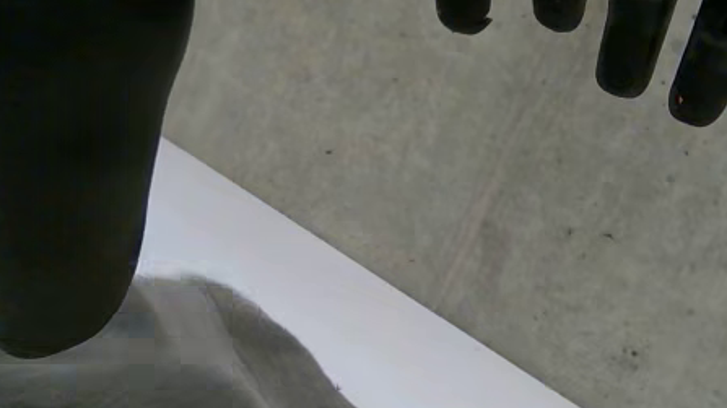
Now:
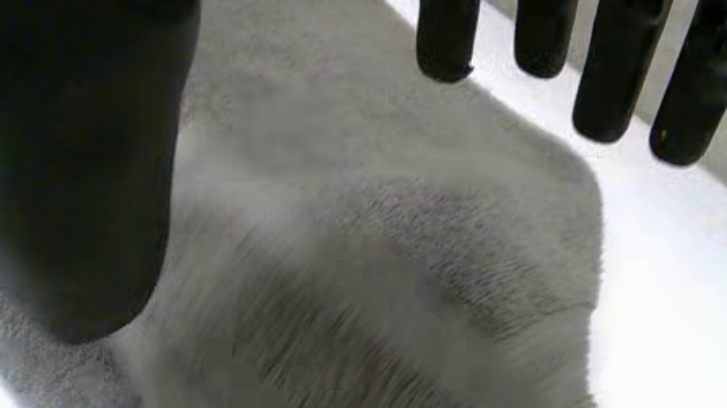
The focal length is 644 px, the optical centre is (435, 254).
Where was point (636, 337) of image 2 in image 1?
out of view
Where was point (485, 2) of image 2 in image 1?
[403, 294]
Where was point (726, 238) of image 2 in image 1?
out of view
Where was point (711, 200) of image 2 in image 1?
out of view
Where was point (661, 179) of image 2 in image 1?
out of view
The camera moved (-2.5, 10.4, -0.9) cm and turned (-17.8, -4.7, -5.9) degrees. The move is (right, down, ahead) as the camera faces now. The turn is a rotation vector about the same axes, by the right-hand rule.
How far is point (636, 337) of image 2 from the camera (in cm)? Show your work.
Match in image 1: out of view, so can't triangulate
Estimated depth ≈ 36.4 cm
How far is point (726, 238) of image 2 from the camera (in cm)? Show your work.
Match in image 1: out of view, so can't triangulate
Estimated depth ≈ 53.0 cm
